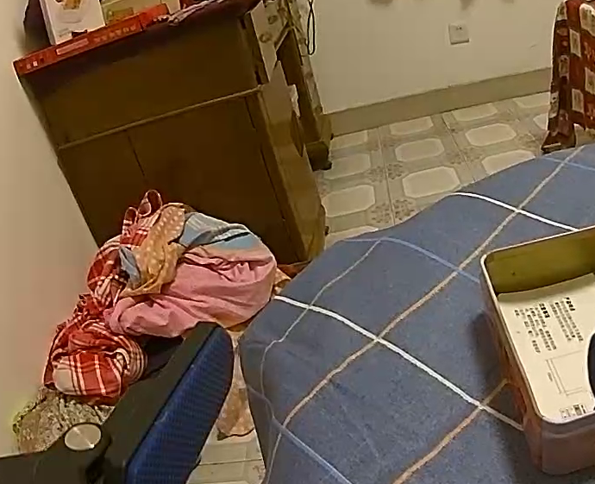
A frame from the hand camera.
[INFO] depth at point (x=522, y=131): 1.957 m
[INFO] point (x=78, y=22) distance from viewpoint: 1.143 m
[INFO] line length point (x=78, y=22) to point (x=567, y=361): 1.261 m
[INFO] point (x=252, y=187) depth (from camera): 1.308 m
